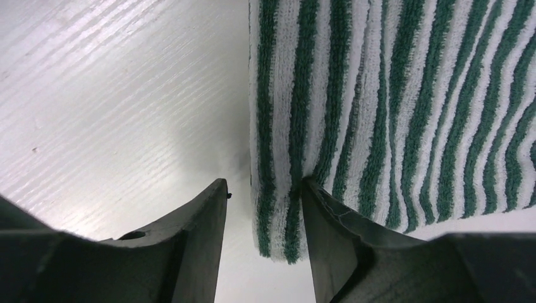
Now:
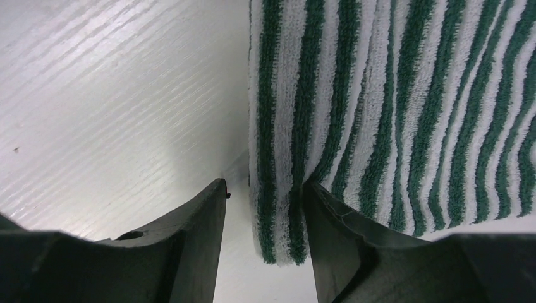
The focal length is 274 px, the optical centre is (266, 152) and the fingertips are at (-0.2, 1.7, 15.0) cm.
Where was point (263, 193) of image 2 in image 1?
[264, 192]
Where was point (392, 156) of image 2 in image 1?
[387, 157]
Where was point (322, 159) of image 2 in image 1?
[320, 160]
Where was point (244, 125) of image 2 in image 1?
[246, 128]
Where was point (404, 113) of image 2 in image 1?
[396, 116]
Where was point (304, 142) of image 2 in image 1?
[300, 145]
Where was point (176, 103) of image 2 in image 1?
[182, 106]
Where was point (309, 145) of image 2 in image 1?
[305, 148]
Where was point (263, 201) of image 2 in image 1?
[263, 199]
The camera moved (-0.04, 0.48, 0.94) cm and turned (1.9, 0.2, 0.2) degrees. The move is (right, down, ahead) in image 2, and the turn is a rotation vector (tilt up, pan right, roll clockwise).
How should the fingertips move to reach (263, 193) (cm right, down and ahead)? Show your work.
Match in image 1: (264, 192)
Lens distortion: small
With the camera's turn undone = (264, 192) rotated by (-1.9, -0.2, -0.2) degrees = (263, 201)
Parallax in y = 201 - 193 = 8 px, too small to triangulate
Depth by eye ≈ 13.7 cm
Right of the camera = (x - centre x) * depth / focal length = (263 - 266) * 13.7 / 274 = -0.1 cm
Down from the camera = (y - centre y) * depth / focal length = (193 - 152) * 13.7 / 274 = 2.0 cm
Offset = (right, down, depth) - fingertips = (-0.1, 2.0, 13.7) - (-0.2, 1.7, 15.0) = (0.1, 0.3, -1.3) cm
Is that point where the fingertips would close? yes
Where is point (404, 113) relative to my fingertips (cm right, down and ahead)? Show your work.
Match in image 1: (396, 116)
Lens distortion: small
With the camera's turn undone = (396, 116) rotated by (-1.9, -0.2, -0.2) degrees = (394, 125)
Parallax in y = 125 - 113 = 12 px
Pixels from centre = 125 - 152 = -27 px
Depth = (focal length * move down - pixels from centre * move ahead) / parallax = (274 * 0.48 - (-27) * 0.94) / 12 = (131.52 - (-25.38)) / 12 = 156.9 / 12 = 13.1 cm
Right of the camera = (x - centre x) * depth / focal length = (404 - 266) * 13.1 / 274 = 6.6 cm
Down from the camera = (y - centre y) * depth / focal length = (113 - 152) * 13.1 / 274 = -1.9 cm
Offset = (right, down, depth) - fingertips = (6.6, -1.9, 13.1) - (-0.2, 1.7, 15.0) = (6.8, -3.6, -1.9) cm
Is that point where the fingertips would close? no
